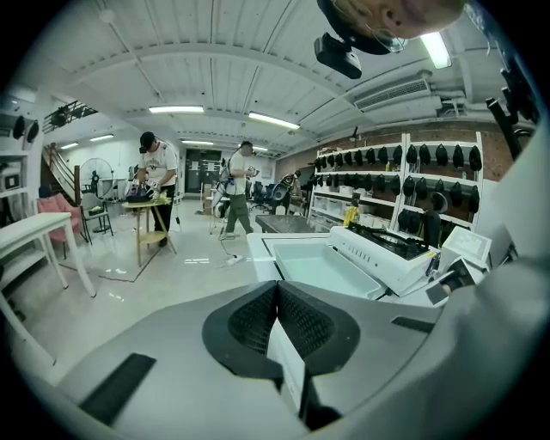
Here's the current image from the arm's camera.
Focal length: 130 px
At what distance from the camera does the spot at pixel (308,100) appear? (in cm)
222.3 cm
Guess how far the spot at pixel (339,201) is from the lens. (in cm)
248.9 cm
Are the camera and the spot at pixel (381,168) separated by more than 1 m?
yes
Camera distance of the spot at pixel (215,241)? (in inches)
85.9 in
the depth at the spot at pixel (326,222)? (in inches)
110.4 in
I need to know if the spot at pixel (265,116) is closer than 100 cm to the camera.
no
